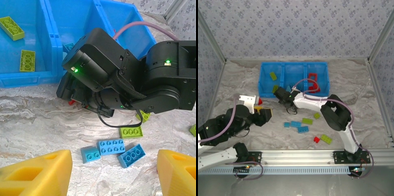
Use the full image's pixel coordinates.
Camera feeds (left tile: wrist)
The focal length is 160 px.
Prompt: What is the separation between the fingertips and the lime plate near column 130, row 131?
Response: The fingertips are 34.4 centimetres from the lime plate near column 130, row 131.

